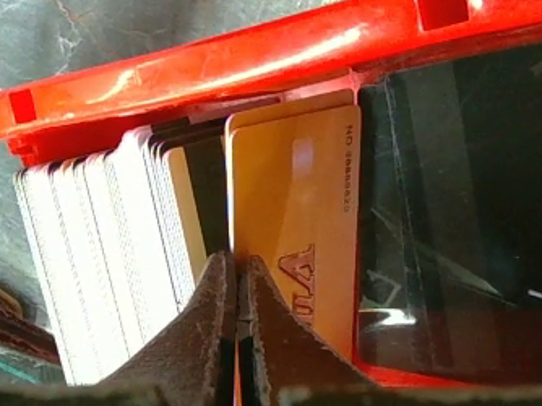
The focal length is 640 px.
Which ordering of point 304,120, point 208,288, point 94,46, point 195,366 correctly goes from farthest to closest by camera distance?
point 94,46 > point 304,120 > point 208,288 > point 195,366

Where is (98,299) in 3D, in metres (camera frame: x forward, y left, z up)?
(0.169, 0.046, -0.026)

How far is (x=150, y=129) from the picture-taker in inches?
6.06

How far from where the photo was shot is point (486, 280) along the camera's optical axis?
171mm

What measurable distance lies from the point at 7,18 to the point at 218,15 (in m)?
0.09

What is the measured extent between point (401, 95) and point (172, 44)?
0.262 feet

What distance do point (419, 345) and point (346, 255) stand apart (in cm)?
3.6

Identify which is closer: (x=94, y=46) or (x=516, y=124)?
(x=516, y=124)

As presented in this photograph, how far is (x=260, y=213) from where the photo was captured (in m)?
0.14

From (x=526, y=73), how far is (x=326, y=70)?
0.233 feet

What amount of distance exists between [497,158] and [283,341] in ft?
0.31

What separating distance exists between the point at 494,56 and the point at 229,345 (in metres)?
0.10

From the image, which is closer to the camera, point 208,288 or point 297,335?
point 297,335

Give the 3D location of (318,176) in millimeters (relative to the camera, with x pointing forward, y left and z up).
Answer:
(156, -12, 7)

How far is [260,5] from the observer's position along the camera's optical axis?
19.0cm

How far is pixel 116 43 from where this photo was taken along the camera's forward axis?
0.704 feet

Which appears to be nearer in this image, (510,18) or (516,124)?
(510,18)

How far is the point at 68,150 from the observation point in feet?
0.55

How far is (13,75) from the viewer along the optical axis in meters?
0.24

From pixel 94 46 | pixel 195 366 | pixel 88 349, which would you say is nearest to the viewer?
pixel 195 366

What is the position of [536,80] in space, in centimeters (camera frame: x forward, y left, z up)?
(15.4, -6.3, 2.9)

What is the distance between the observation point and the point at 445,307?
0.580 ft

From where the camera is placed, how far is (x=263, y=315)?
0.342 ft
